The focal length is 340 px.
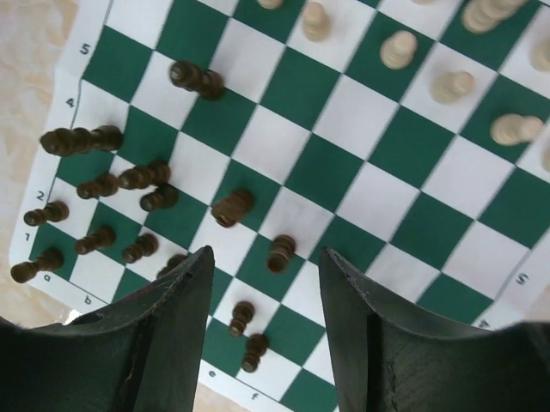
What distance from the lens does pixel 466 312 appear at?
0.211 m

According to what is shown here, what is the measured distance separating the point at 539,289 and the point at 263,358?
18.4cm

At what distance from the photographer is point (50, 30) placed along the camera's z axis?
0.218 meters

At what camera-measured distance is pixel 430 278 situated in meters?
0.210

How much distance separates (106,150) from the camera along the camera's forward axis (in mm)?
219

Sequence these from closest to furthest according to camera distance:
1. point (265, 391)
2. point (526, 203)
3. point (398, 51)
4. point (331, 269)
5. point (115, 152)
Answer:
point (331, 269)
point (398, 51)
point (526, 203)
point (115, 152)
point (265, 391)

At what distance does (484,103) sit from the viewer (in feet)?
0.605

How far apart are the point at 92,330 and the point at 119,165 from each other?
19.0 centimetres

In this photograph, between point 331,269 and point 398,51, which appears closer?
point 331,269

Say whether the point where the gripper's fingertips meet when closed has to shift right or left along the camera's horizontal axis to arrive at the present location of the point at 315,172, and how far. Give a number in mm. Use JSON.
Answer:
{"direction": "right", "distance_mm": 29}

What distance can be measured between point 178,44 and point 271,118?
0.073m

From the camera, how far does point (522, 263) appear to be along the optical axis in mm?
199

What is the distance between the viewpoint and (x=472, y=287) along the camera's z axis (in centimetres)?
20.7

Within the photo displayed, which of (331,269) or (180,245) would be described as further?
(180,245)

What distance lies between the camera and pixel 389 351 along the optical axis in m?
0.063

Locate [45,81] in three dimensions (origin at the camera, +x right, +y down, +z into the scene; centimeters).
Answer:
(-15.6, -8.6, 22.6)

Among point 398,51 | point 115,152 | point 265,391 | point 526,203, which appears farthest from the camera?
point 265,391

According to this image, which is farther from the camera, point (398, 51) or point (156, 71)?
point (156, 71)

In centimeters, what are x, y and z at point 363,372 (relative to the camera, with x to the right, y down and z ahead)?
(2.1, 3.9, 7.9)

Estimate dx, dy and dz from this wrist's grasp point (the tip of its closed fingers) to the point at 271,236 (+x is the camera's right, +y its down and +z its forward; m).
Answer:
(0.001, -0.002, 0.073)

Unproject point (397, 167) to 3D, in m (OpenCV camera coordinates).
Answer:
(0.073, -0.024, 0.200)

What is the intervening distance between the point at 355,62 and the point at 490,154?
93 mm

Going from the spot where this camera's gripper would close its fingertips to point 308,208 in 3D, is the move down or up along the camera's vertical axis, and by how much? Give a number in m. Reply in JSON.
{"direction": "up", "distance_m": 0.021}

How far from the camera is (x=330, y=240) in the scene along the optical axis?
0.709 feet

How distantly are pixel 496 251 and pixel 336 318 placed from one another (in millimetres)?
146

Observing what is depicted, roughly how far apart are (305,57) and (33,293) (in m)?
0.275

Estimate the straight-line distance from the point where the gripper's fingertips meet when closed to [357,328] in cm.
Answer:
6.9
